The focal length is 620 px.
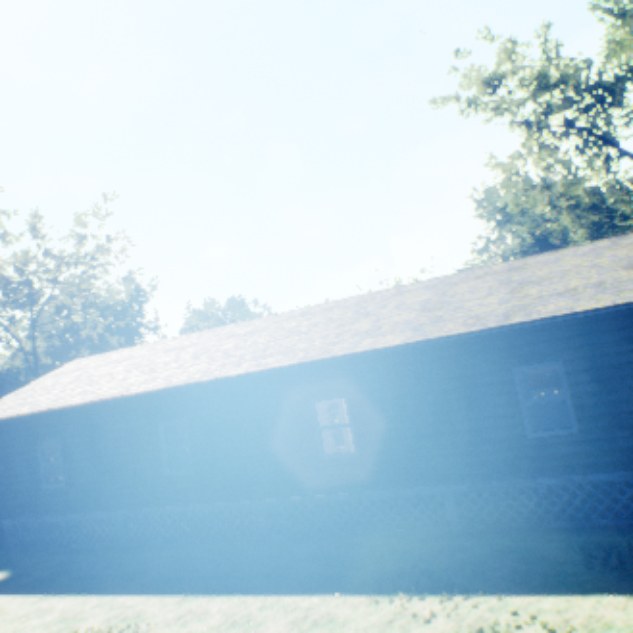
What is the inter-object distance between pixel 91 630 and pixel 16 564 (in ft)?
27.8

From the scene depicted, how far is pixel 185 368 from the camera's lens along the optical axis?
18095 millimetres

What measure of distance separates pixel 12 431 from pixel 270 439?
9.92 m

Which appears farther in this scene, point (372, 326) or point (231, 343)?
point (231, 343)

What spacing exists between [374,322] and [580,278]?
5044 mm

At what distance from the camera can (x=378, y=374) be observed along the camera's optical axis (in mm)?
15860

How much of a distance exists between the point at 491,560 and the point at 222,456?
306 inches

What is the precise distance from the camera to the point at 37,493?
19704 millimetres

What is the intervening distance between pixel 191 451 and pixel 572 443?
9.87 meters

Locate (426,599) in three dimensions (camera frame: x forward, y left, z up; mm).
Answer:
(10743, -1771, -4787)

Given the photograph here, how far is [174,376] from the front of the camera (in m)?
17.5

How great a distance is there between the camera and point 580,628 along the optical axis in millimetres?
8942

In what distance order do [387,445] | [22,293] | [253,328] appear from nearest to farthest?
1. [387,445]
2. [253,328]
3. [22,293]

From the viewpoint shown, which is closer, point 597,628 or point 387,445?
point 597,628

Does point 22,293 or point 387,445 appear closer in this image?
point 387,445

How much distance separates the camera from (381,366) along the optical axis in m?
15.8

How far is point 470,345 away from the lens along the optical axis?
15115mm

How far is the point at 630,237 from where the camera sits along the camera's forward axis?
60.1ft

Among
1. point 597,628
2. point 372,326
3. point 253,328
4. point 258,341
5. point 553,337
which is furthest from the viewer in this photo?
point 253,328

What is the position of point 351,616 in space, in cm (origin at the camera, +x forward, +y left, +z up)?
(1033, -50, -496)

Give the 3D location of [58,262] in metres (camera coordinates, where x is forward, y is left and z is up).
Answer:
(47.64, 21.04, 4.28)

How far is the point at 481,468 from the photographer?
14.9 meters

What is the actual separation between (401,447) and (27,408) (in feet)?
38.7
